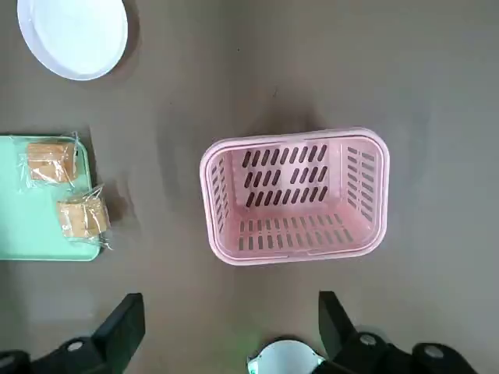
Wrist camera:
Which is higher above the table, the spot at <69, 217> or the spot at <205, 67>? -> the spot at <69, 217>
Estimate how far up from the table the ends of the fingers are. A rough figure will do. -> 444 millimetres
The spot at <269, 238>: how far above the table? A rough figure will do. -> 95 millimetres
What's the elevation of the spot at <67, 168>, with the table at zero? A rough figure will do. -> 37 millimetres
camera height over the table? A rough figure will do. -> 578 millimetres
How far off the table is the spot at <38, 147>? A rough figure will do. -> 40 millimetres
